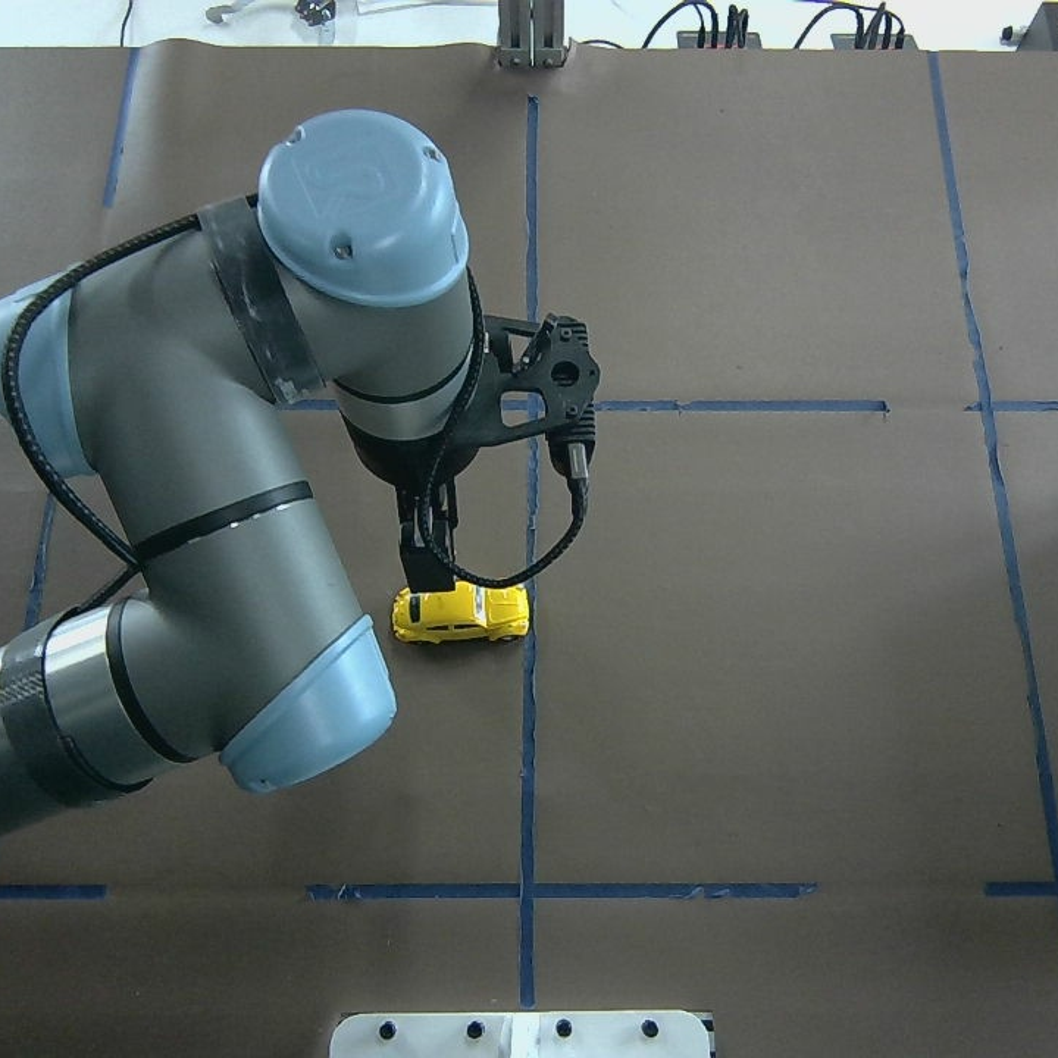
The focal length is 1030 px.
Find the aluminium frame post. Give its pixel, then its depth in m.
(529, 34), 0.992 m
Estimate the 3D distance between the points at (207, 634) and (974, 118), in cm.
94.0
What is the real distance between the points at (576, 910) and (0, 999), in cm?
41.3
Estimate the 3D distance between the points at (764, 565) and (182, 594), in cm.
55.2
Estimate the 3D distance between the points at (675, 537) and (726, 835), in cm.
24.0
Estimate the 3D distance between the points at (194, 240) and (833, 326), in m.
0.66
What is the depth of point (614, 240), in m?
0.97
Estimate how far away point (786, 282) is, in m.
0.94
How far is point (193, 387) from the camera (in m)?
0.40
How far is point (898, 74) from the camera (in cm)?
103.2
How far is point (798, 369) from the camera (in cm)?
91.1
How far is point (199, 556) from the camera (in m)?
0.40
